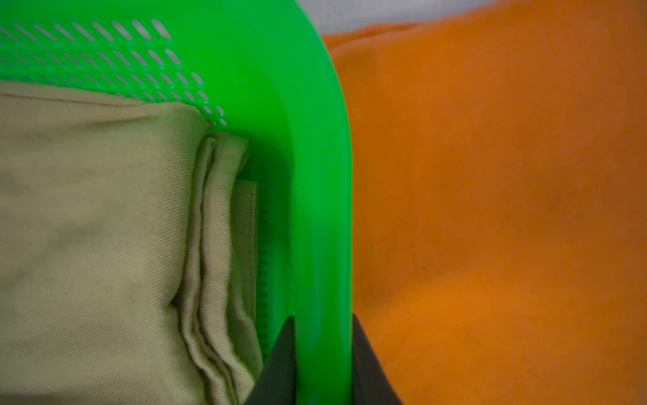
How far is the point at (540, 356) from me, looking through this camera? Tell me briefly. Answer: The depth is 14 cm.
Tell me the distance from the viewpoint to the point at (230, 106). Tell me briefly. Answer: Somewhere near 12 cm.
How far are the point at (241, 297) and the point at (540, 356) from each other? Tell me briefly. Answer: approx 19 cm
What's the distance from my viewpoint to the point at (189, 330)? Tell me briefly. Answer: About 12 cm.
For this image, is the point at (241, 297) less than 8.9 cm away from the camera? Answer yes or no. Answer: no
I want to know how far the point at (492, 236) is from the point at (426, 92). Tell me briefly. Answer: roughly 10 cm
